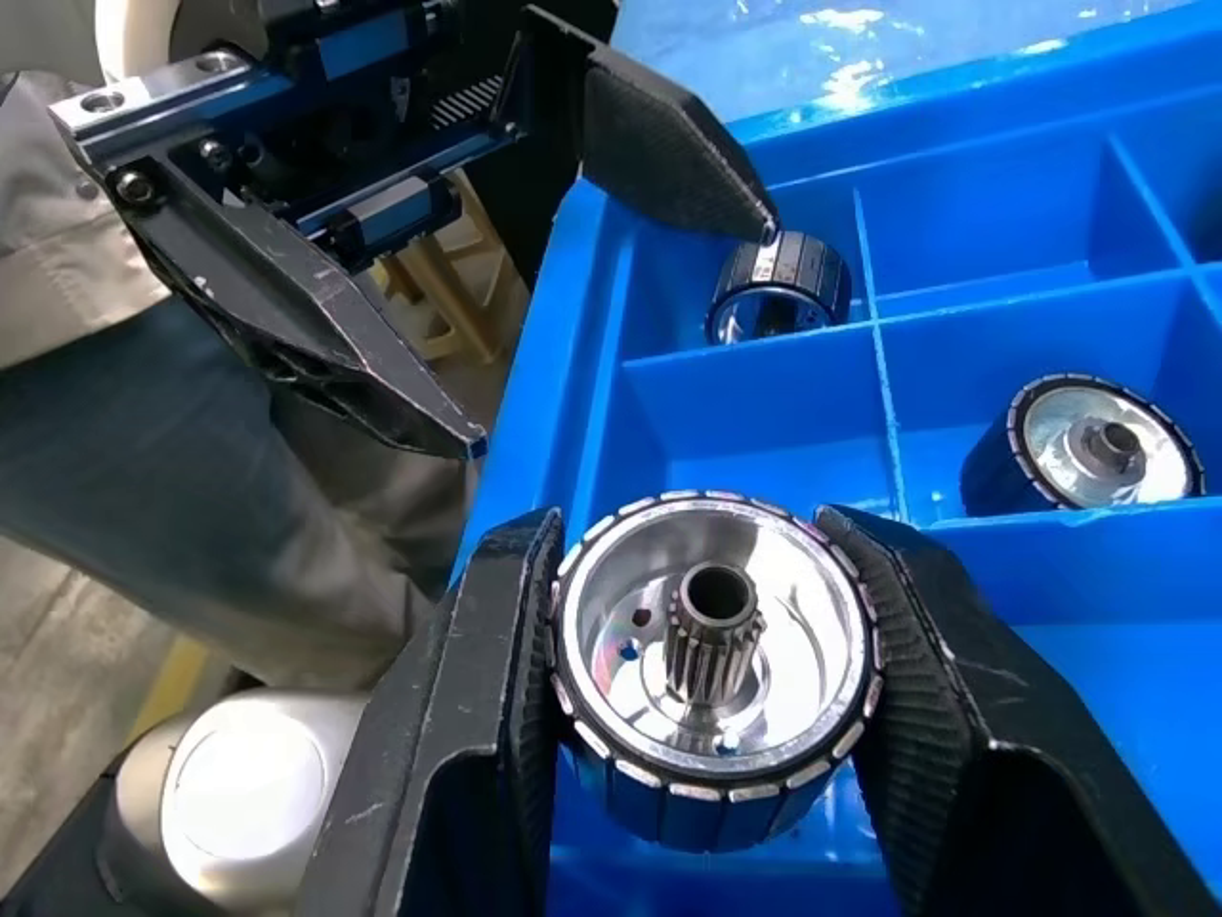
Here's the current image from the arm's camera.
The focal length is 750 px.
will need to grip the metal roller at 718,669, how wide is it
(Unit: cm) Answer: I'd put it at 3.3cm.
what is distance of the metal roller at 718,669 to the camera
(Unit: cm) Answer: The camera is 7.2cm from the metal roller at 718,669.
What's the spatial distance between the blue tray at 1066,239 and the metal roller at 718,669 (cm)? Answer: The distance is about 16.6cm.
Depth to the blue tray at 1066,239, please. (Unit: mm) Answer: 180mm or so.
